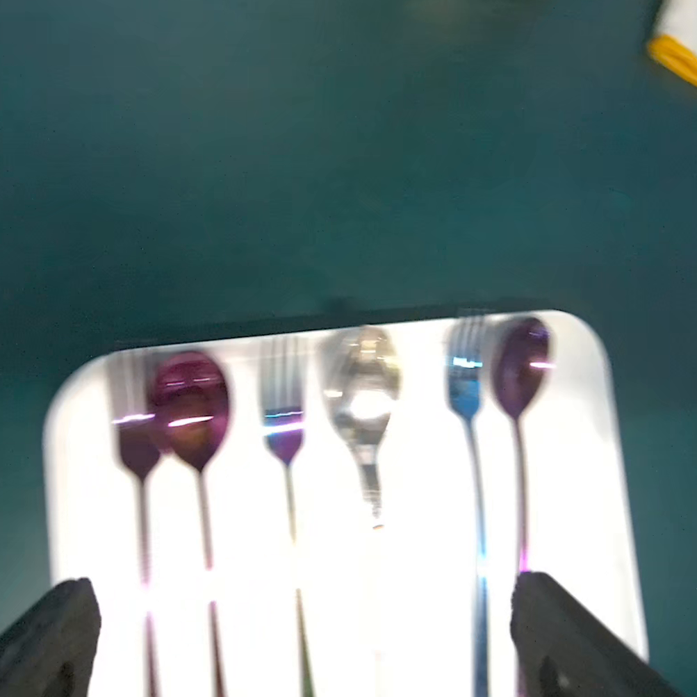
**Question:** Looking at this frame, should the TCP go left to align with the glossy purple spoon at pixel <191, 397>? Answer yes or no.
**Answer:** yes

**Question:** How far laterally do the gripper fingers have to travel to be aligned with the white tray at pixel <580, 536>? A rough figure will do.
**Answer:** right by 17cm

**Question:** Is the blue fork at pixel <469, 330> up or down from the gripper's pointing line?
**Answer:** down

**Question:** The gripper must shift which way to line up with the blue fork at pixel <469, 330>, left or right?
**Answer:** right

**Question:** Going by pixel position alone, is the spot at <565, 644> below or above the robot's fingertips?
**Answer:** below

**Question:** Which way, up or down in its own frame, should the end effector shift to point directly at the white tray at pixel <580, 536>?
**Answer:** down

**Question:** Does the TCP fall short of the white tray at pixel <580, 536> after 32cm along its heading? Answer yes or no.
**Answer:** no

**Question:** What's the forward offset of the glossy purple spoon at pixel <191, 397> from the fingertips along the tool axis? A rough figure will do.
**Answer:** approximately 11cm

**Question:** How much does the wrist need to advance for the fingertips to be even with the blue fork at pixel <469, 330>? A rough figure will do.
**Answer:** approximately 18cm

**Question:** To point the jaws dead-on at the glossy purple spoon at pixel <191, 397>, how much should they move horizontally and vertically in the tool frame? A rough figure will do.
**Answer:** left by 5cm and down by 4cm

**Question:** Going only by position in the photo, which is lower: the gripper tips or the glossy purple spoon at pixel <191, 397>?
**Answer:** the gripper tips

